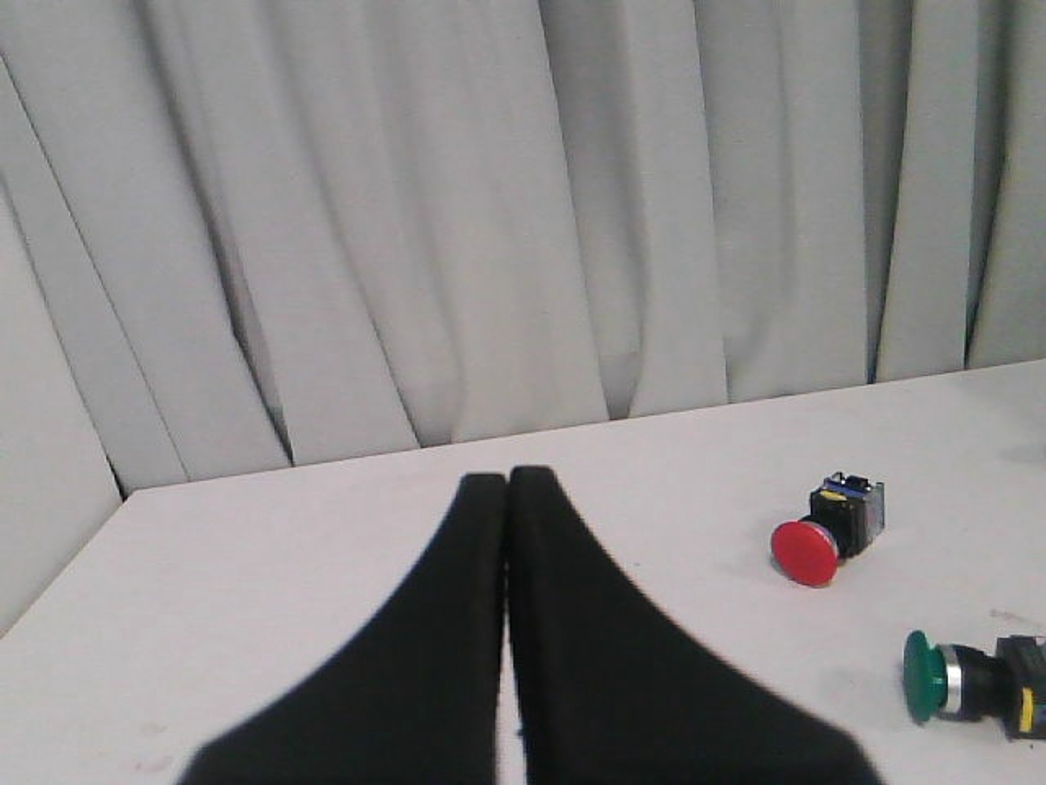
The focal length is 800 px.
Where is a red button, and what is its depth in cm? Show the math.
Pixel: (804, 547)
Edges: (773, 553), (837, 553)
Size in pixels = 837 − 773 = 64 px
True size ≈ 3.9 cm
Depth = focal length × true size / size in pixels = 800 × 3.9 / 64 = 48.8 cm
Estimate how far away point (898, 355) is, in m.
0.72
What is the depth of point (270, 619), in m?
0.53
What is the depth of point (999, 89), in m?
0.64
